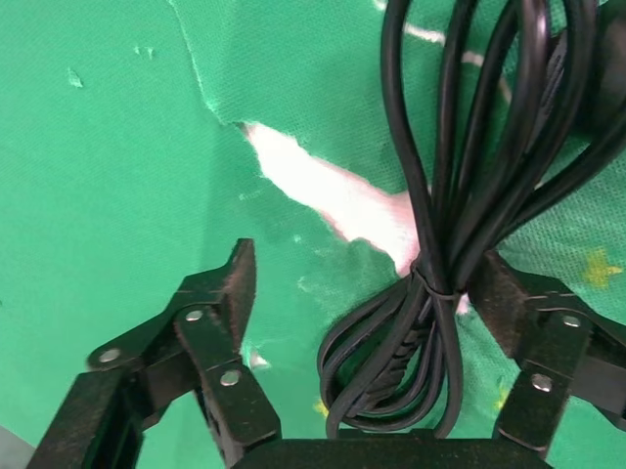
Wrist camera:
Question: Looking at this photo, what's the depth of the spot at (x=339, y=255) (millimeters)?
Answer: Around 165 millimeters

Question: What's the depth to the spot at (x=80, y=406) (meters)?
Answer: Around 0.086 meters

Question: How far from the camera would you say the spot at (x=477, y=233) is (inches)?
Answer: Around 4.7 inches

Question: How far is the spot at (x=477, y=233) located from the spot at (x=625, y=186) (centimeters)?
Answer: Around 4.4 centimeters

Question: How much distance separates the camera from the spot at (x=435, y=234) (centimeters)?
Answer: Around 13.0 centimeters

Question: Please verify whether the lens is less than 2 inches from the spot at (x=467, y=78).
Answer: No

